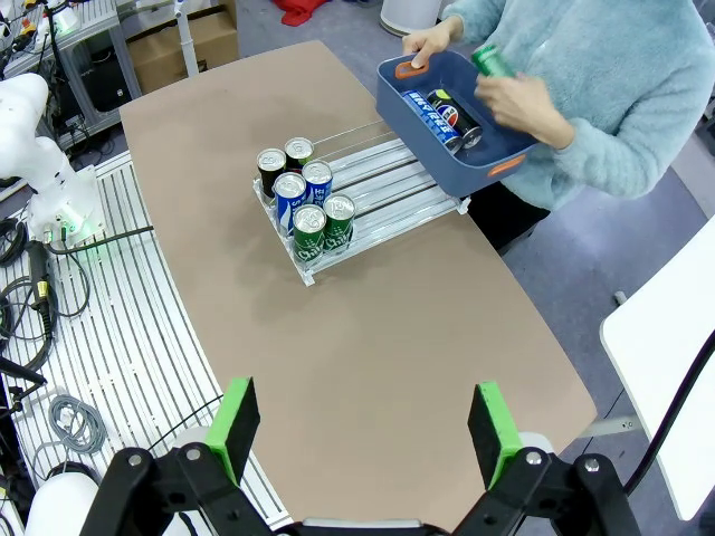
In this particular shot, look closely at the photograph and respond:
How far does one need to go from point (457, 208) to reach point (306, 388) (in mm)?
477

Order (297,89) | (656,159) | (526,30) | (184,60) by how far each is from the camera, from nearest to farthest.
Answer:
(656,159) → (526,30) → (297,89) → (184,60)

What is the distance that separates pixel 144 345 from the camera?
77.1 cm

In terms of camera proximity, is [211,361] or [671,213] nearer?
[211,361]

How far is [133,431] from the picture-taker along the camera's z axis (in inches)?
27.38

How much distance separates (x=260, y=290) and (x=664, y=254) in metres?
2.523

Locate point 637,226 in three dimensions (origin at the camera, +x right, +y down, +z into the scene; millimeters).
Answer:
(1768, -328, 2081)

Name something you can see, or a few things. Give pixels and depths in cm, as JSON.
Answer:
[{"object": "dispenser", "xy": [392, 180], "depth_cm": 83.3}]

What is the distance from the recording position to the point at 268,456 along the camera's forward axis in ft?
1.967

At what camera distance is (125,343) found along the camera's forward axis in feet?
2.510

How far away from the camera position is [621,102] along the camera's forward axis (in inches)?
22.16

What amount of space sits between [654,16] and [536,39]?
0.246 meters

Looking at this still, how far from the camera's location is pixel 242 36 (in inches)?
88.74

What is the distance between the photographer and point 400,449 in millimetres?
625

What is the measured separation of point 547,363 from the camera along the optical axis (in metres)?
0.714

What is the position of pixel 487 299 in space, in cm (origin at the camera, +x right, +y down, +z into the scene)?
(25.5, 4.2, 75.1)

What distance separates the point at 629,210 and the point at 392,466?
2.373 meters

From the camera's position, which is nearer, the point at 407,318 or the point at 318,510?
the point at 318,510
